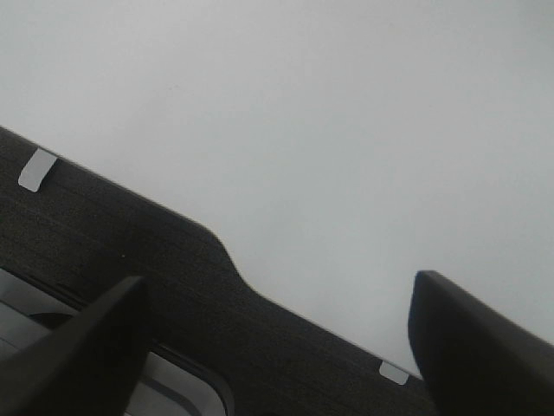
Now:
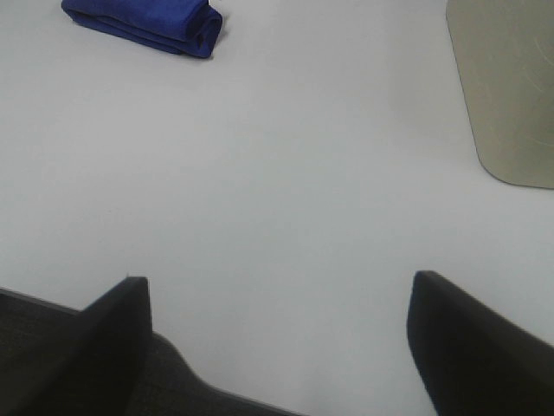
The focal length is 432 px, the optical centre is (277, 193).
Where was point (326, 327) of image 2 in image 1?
[380, 258]
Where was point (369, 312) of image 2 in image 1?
[431, 252]
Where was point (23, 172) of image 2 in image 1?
[77, 23]
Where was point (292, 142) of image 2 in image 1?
[385, 32]
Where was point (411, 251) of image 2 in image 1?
[499, 194]
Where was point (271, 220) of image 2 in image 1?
[341, 128]
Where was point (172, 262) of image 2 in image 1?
[226, 156]
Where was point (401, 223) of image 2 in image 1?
[495, 157]
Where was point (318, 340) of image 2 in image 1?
[369, 270]
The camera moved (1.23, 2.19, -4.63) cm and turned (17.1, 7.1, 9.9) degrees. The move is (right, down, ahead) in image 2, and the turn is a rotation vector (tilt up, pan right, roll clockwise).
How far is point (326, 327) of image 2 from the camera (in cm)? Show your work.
Same point in image 1: (380, 258)
Lens distortion: small
With the camera's turn undone = (380, 258) rotated by (-17.1, -7.1, -9.9) degrees = (353, 380)
Parallax in y = 380 - 327 = 53 px
Pixels from centre = 380 - 193 = 187 px
Depth = (focal length * move down - pixels from centre * move ahead) / parallax = (432 * 2.19 - 187 * (-4.63)) / 53 = (946.08 - (-865.81)) / 53 = 1811.89 / 53 = 34.2 cm
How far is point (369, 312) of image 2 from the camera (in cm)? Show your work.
Same point in image 1: (431, 252)
Lens distortion: small
With the camera's turn undone = (431, 252) rotated by (-17.1, -7.1, -9.9) degrees = (402, 362)
Parallax in y = 362 - 312 = 50 px
Pixels from centre = 362 - 193 = 169 px
Depth = (focal length * move down - pixels from centre * move ahead) / parallax = (432 * 2.19 - 169 * (-4.63)) / 50 = (946.08 - (-782.47)) / 50 = 1728.55 / 50 = 34.6 cm
